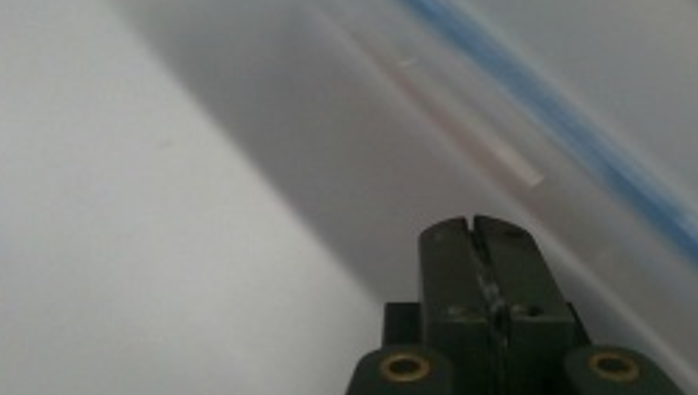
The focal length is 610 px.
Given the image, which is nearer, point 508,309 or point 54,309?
point 508,309

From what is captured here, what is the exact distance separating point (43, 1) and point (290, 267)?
0.100 meters

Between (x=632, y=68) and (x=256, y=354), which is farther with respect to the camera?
(x=632, y=68)

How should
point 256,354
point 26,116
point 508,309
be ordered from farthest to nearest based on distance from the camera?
1. point 26,116
2. point 256,354
3. point 508,309

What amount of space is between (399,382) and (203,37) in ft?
0.403

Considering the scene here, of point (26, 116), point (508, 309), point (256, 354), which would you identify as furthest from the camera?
point (26, 116)

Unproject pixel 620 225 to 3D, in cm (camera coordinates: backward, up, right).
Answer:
(-14.1, -0.7, 6.6)

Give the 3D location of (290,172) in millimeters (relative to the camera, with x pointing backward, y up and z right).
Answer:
(-148, 6, -13)

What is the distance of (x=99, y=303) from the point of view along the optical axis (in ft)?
0.437

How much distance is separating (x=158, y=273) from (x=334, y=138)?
0.051 m

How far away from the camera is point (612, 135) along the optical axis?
0.500ft

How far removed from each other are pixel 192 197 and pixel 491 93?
0.079 metres

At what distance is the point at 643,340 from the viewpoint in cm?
11.7

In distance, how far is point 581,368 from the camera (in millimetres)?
69

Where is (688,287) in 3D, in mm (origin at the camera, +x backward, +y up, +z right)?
(-134, -21, 80)

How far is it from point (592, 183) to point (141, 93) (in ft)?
0.374

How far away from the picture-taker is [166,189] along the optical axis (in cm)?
14.6

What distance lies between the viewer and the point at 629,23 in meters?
0.165

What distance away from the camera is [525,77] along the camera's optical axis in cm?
16.1

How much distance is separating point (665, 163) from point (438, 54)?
0.216ft

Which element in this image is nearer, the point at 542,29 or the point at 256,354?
the point at 256,354

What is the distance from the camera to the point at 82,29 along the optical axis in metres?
0.167

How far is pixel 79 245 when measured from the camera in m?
0.139
